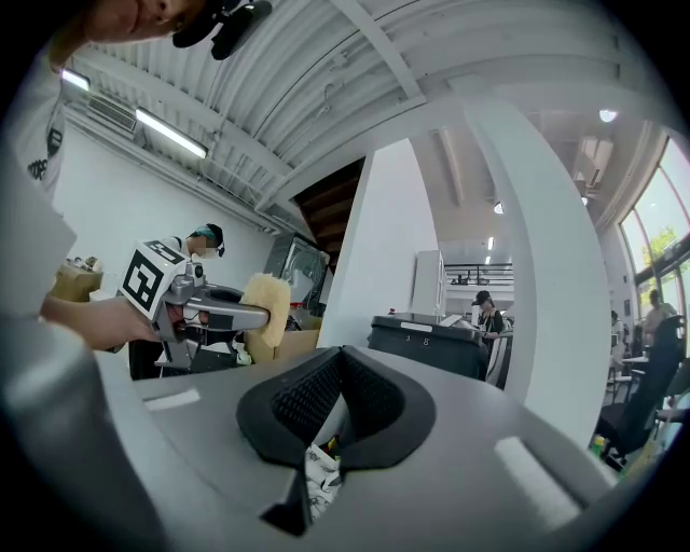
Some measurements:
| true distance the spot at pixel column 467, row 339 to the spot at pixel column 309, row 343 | 0.76 m |
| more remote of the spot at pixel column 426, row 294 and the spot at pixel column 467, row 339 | The spot at pixel column 426, row 294 |
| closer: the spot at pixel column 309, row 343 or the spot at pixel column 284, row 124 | The spot at pixel column 309, row 343 |
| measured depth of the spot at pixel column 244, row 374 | 0.06 m |
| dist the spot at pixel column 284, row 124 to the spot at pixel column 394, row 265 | 1.88 m |
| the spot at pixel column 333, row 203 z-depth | 2.24 m |
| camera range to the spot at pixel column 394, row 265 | 1.39 m |
